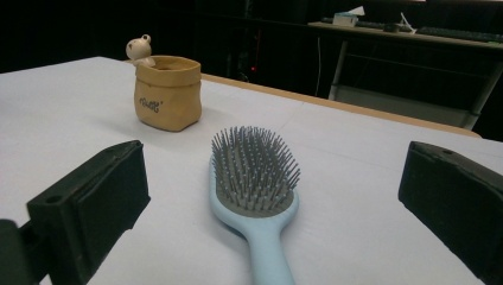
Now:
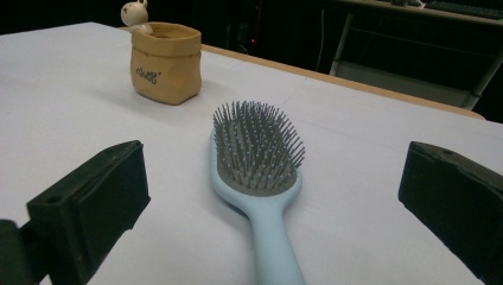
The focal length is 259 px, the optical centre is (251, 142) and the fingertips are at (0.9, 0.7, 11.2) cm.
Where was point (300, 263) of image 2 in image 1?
[298, 283]
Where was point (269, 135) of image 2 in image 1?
[265, 158]
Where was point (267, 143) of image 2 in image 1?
[263, 165]
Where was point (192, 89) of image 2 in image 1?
[193, 116]
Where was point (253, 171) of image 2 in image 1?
[249, 193]
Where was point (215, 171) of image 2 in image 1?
[214, 194]
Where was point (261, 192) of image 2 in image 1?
[258, 214]
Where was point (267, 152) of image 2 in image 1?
[263, 174]
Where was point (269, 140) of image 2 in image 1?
[265, 163]
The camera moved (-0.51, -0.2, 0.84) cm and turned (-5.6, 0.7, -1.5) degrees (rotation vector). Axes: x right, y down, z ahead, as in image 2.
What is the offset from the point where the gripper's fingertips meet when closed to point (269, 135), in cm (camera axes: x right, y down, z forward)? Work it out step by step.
Same point in image 1: (265, 158)
Lens distortion: small
Without the rotation = (265, 158) rotated by (5.6, -0.7, 1.5) degrees = (262, 133)
Parallax in x = 262 - 269 = -7 px, too small to triangulate
Depth by eye ≈ 20.8 cm
Right of the camera = (x - centre x) * depth / focal length = (269 - 251) * 20.8 / 259 = 1.4 cm
Down from the camera = (y - centre y) * depth / focal length = (135 - 142) * 20.8 / 259 = -0.6 cm
From the fingertips = (right, down, depth) - fingertips = (1.4, -0.6, 20.8) - (0.9, 0.7, 11.2) = (0.5, -1.3, 9.6) cm
If I closed now, would that point be between the fingertips? no
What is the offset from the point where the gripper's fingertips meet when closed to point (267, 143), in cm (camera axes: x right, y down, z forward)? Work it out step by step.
Same point in image 1: (263, 165)
Lens distortion: small
Without the rotation = (263, 165) rotated by (5.6, -0.7, 1.5) degrees = (260, 140)
Parallax in x = 260 - 267 = -7 px, too small to triangulate
Depth by eye ≈ 20.1 cm
Right of the camera = (x - centre x) * depth / focal length = (267 - 251) * 20.1 / 259 = 1.2 cm
Down from the camera = (y - centre y) * depth / focal length = (143 - 142) * 20.1 / 259 = 0.1 cm
From the fingertips = (right, down, depth) - fingertips = (1.2, 0.1, 20.1) - (0.9, 0.7, 11.2) = (0.3, -0.6, 8.9) cm
If I closed now, would that point be between the fingertips? no
